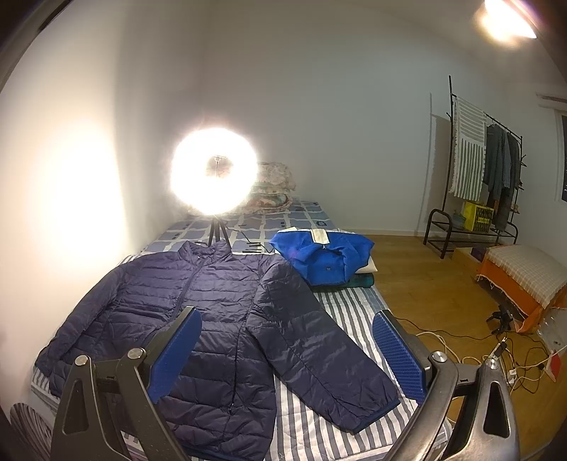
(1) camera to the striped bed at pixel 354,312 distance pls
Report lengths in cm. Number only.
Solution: 54.2
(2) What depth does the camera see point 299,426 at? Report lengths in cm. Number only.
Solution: 26.4
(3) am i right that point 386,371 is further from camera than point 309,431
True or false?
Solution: true
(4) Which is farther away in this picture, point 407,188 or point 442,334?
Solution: point 407,188
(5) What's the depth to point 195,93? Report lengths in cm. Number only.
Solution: 133.9
